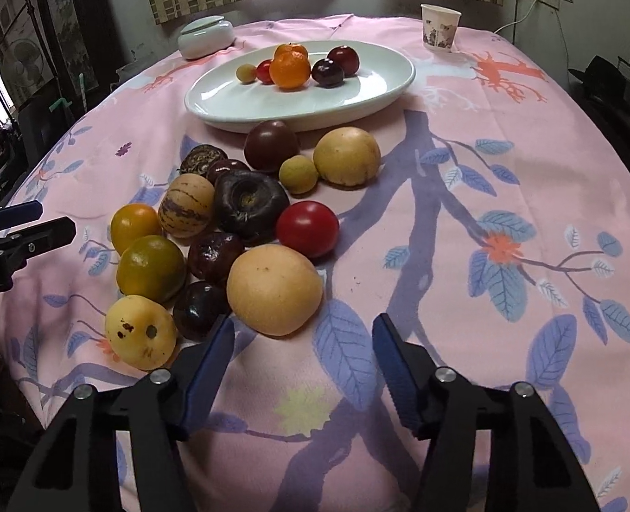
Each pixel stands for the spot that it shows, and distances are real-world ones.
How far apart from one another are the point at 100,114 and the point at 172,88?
0.17 m

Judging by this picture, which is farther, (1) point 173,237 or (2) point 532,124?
(2) point 532,124

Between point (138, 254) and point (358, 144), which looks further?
point (358, 144)

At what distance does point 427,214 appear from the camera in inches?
6.60

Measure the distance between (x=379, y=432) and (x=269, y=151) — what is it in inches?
6.96

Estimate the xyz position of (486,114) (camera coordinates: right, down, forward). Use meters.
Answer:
(0.177, -0.142, 0.226)

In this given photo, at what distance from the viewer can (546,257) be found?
13.3 centimetres

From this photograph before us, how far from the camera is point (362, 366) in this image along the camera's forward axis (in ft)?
0.40

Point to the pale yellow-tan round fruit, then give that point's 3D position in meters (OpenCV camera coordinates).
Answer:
[274, 289], at (-0.017, 0.014, 0.118)

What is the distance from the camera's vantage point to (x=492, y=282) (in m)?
0.13

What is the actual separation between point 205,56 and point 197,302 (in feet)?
2.06

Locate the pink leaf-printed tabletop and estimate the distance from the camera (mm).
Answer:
[470, 139], 204 mm

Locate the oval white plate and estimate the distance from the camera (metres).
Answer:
(354, 93), 0.261 metres

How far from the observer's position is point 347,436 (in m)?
0.10

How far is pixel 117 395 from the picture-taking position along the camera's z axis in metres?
0.06

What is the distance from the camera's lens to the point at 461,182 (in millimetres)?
180

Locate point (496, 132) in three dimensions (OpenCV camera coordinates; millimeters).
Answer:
(169, -112, 207)

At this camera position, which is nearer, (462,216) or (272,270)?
(272,270)

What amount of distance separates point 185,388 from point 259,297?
0.05 meters

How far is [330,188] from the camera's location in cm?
19.0
